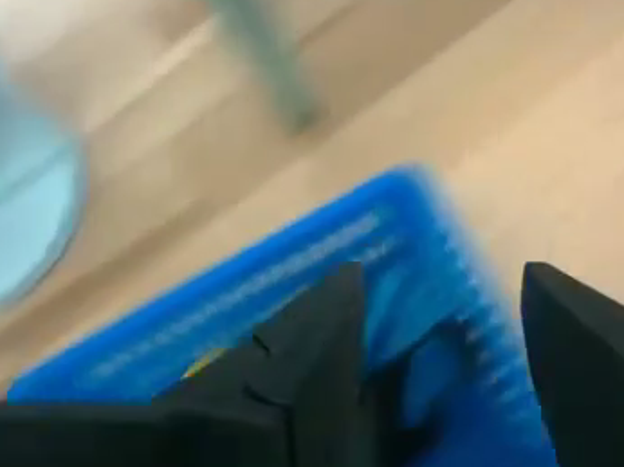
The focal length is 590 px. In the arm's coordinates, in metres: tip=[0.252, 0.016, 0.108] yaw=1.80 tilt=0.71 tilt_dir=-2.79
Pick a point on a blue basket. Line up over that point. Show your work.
Blue basket: at (388, 226)
Going straight down, the gripper lands at: (450, 345)
Error right in the picture ~ -0.020 m
Error up in the picture ~ 0.039 m
Picture right, in the arm's axes = (cos(yaw), sin(yaw)) = (cos(1.80), sin(1.80)) = (-0.227, 0.974)
Picture up, in the arm's axes = (-sin(yaw), cos(yaw)) = (-0.974, -0.227)
Move = error right * picture right + error up * picture up = -0.020 * (-0.227, 0.974) + 0.039 * (-0.974, -0.227) = (-0.033, -0.028) m
Target = tip + move = (0.252, 0.016) + (-0.033, -0.028) = (0.219, -0.012) m
Length of the move = sqrt((-0.033)**2 + (-0.028)**2) = 0.043 m
Already lined up (within 0.02 m)? 0.043 >= 0.02, so no
